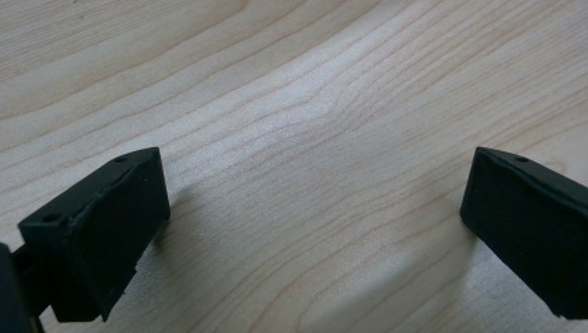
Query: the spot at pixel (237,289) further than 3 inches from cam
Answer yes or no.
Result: yes
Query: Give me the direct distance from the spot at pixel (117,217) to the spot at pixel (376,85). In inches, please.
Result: 3.9 inches
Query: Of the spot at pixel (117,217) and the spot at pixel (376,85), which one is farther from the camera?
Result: the spot at pixel (376,85)
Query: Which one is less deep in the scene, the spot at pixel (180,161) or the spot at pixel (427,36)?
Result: the spot at pixel (180,161)
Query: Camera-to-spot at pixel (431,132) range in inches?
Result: 4.4 inches
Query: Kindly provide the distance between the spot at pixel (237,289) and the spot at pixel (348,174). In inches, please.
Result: 2.0 inches
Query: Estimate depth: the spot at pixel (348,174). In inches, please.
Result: 4.1 inches
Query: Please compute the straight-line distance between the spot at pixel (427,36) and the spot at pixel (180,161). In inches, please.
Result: 4.4 inches
